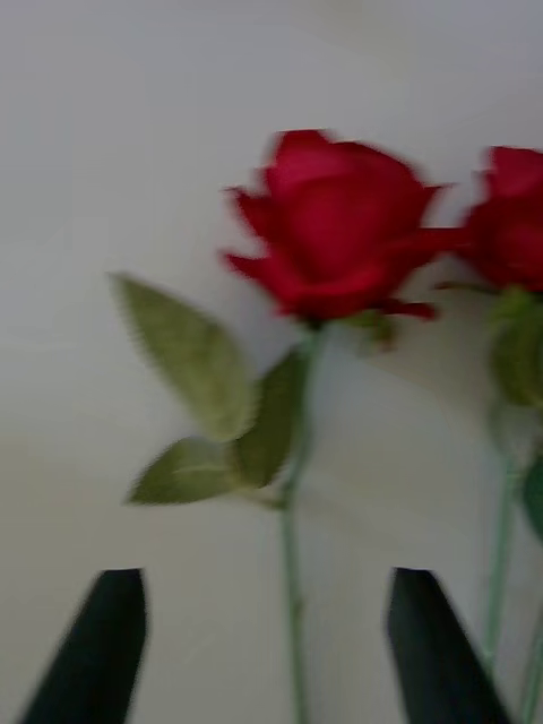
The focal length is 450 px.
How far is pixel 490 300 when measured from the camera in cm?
22.4

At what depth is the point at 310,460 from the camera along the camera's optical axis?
0.21m

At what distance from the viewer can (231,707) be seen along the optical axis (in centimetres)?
21.5

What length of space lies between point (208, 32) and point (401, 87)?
0.09 m

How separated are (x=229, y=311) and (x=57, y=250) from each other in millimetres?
80

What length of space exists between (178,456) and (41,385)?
6.9 cm

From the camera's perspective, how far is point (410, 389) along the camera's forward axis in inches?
8.66

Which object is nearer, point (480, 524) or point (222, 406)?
point (222, 406)

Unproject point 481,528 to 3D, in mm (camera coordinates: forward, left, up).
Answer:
(228, -110, -87)

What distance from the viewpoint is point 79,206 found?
0.642 feet

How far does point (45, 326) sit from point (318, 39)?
184 mm

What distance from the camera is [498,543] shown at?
230 mm

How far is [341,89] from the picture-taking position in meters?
0.21

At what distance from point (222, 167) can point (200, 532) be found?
0.17 meters

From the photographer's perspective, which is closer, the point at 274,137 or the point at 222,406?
the point at 222,406

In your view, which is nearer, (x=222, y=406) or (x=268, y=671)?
(x=222, y=406)

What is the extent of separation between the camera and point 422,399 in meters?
0.22

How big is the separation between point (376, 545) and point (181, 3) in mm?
272

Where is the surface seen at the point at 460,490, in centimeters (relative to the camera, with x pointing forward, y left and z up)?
(22.6, -9.8, -6.6)

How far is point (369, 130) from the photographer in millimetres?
212

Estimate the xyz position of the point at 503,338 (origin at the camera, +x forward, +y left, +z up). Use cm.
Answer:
(18.1, -9.6, 1.0)
